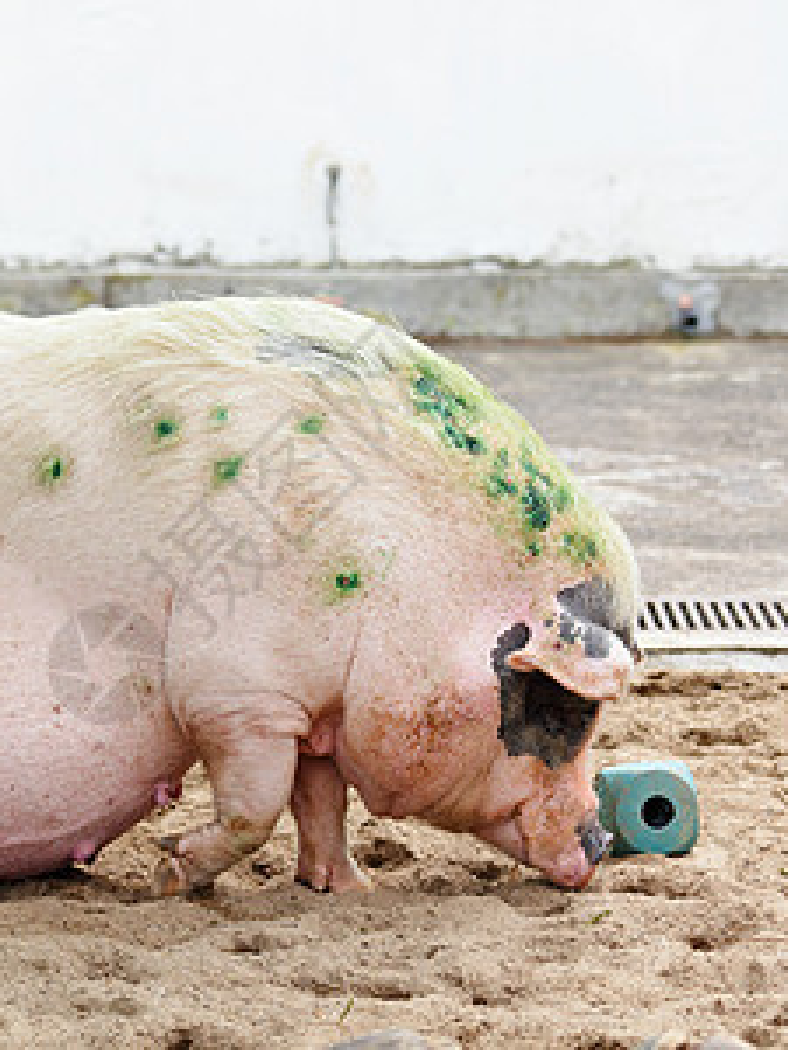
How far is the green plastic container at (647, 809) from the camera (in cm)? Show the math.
Edge pixels: (598, 808), (700, 808)
Physical span ≈ 19.7 cm
Span in the image = 700 - 598 = 102 px
Focal length ≈ 2250 px
Depth = focal length * physical span / span in the image = 2250 * 19.7 / 102 = 434.6 cm
